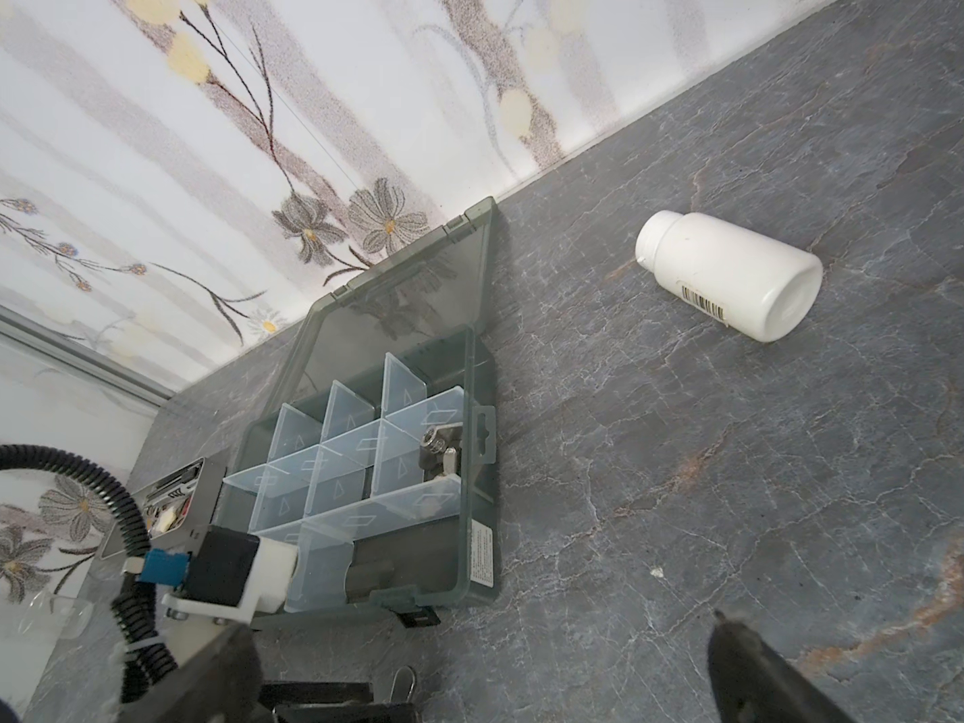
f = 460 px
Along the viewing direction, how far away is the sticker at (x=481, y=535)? The estimated depth of the sticker at (x=481, y=535) from the camera is 29.7cm.
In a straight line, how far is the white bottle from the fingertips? Measured at the fingertips, my distance to the white bottle is 24.6cm.
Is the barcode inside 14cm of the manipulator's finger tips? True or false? false
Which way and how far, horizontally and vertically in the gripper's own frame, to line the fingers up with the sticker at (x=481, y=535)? The sideways and vertical offset from the gripper's axis to the sticker at (x=481, y=535) is 0.2cm to the right and 12.2cm down.
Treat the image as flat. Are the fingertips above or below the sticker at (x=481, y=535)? In the image, the fingertips are below the sticker at (x=481, y=535).
